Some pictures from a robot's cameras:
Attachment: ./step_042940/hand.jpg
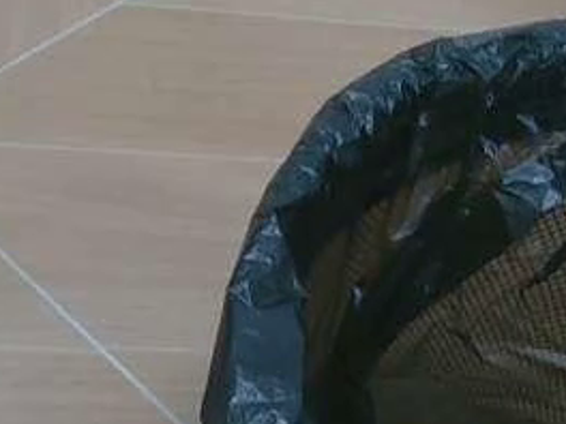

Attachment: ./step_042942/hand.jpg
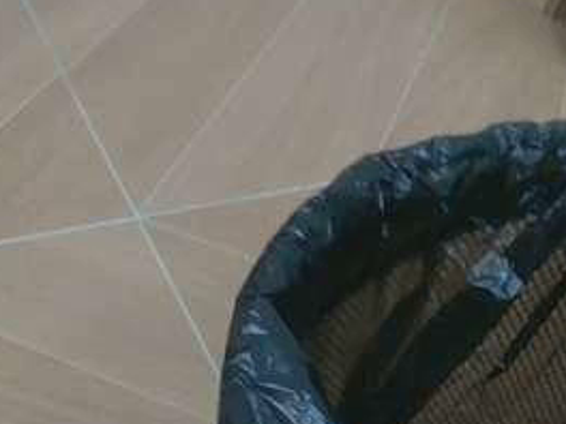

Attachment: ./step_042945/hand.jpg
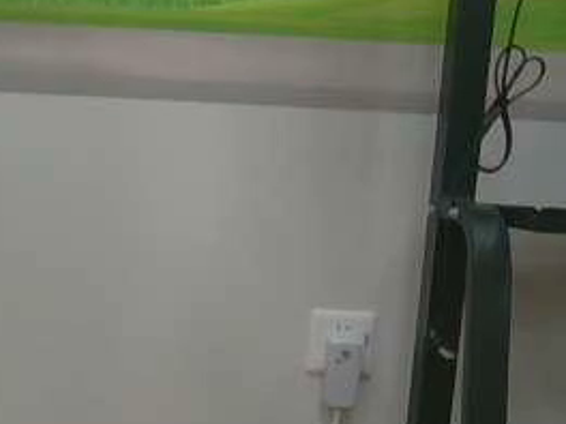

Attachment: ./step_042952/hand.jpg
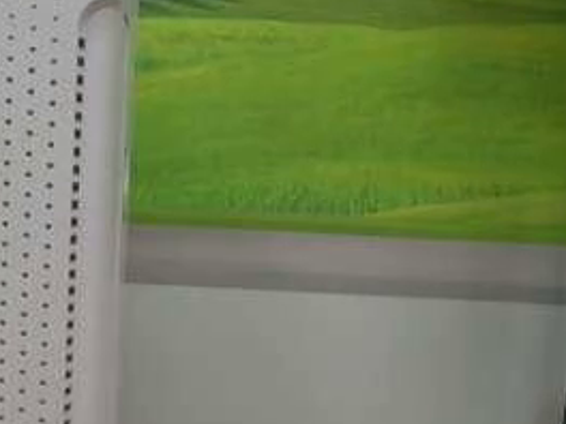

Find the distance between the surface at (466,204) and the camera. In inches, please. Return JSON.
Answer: {"answer_in": 48}
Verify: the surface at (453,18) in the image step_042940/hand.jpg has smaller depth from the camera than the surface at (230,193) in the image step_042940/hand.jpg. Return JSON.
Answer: {"answer": false}
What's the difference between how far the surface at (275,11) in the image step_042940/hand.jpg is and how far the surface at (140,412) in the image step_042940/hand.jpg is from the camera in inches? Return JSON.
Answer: {"answer_in": 8}
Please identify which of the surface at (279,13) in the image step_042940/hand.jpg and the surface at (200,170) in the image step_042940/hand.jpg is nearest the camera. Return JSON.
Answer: {"answer": "surface at (200,170) in the image step_042940/hand.jpg"}
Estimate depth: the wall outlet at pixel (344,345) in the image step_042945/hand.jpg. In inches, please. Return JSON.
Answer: {"answer_in": 43}
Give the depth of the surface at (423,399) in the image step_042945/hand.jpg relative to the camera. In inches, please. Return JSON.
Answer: {"answer_in": 39}
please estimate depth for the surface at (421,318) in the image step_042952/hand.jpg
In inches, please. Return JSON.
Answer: {"answer_in": 49}
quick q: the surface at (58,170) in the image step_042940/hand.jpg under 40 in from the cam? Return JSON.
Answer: {"answer": true}
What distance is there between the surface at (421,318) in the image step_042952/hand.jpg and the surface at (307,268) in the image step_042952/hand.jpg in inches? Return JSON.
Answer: {"answer_in": 7}
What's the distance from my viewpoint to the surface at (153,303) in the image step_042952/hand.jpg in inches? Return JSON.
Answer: {"answer_in": 47}
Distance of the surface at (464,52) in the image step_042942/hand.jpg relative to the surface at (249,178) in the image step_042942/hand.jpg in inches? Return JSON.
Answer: {"answer_in": 13}
